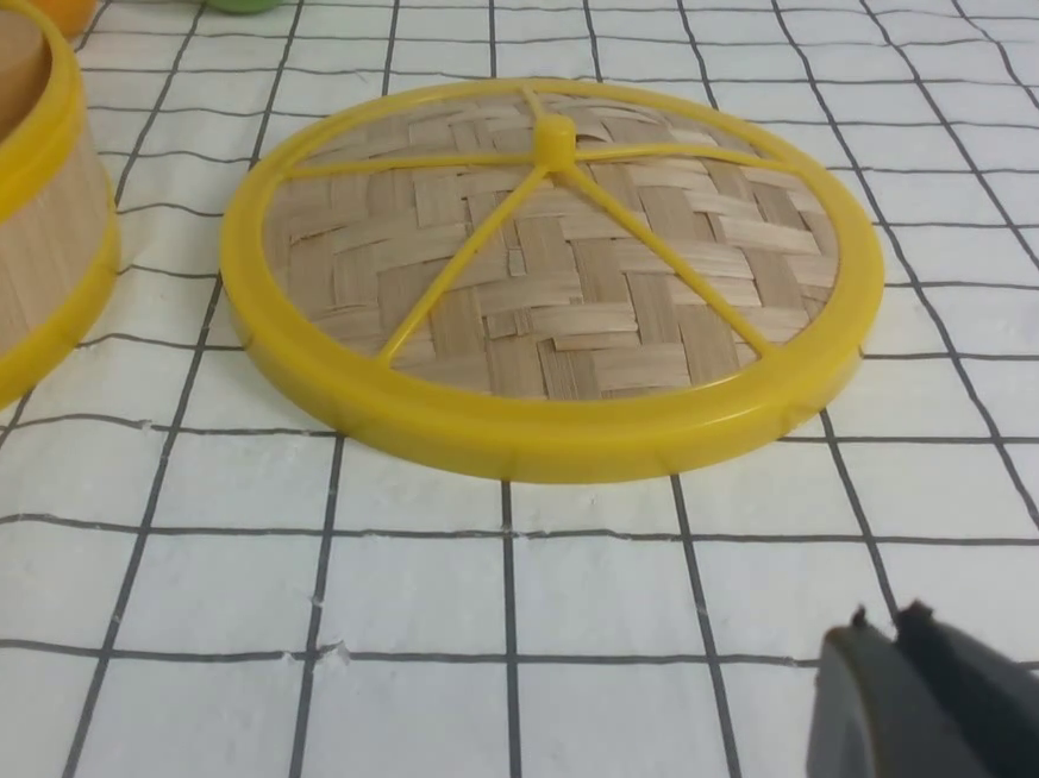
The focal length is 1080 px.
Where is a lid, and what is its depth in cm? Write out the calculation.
Pixel: (552, 278)
Endpoints: (224, 281), (883, 281)
Size in pixels = 883 - 224 = 659 px
Real size ≈ 21.3 cm
Distance from the camera = focal length * real size / size in pixels = 1080 * 21.3 / 659 = 34.9 cm
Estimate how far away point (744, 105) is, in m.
0.469
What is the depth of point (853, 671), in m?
0.103
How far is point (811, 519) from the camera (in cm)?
30.1
